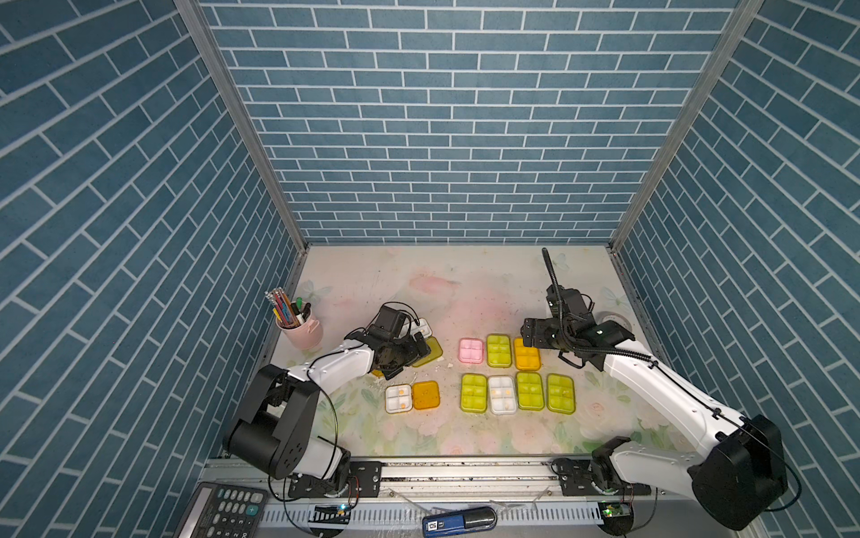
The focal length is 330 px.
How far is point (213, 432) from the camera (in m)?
0.805
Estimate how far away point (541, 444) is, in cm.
80.7
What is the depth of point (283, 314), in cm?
88.9
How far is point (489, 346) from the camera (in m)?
0.958
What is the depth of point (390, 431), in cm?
82.6
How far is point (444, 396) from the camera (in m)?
0.881
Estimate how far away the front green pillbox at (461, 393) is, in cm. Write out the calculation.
Edges: (461, 375), (461, 411)
Real size ≈ 9.1 cm
Size in pixels = 411 − 375 = 36 px
Depth = focal length × real size ÷ size in pixels = 330 × 9.1 ÷ 36 = 83.4 cm
